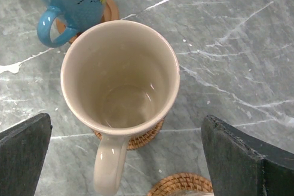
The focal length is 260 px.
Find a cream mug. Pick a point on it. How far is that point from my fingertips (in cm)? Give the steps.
Where the fingertips would meet: pixel (125, 121), depth ≈ 14.9 cm
Cream mug: pixel (119, 75), depth ≈ 29.3 cm
Forward = object depth - fingertip depth = 29.3 - 14.9 = 14.4 cm
Right of the fingertips ≈ -1.2 cm
Down from the fingertips ≈ -3.3 cm
Total distance = sqrt(forward^2 + right^2 + down^2) = sqrt(14.4^2 + (-1.2)^2 + (-3.3)^2) = 14.8 cm
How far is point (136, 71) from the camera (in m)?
0.28
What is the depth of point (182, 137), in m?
0.33
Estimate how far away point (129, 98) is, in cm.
32.9
